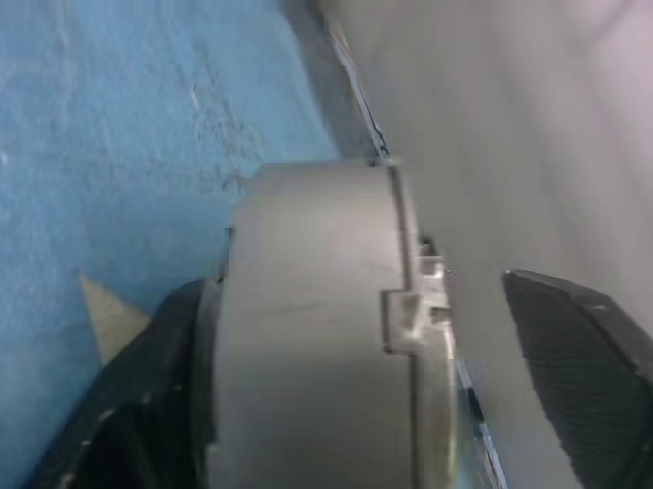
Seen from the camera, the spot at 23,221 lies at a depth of 8.6 centimeters.
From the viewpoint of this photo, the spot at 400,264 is 7.0 centimeters away.
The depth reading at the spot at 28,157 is 9.4 centimeters.
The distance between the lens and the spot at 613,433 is 6.7 centimeters.
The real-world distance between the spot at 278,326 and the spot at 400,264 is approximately 2.3 centimeters.
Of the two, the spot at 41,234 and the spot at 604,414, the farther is the spot at 41,234.
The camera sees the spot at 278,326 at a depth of 6.6 centimeters.
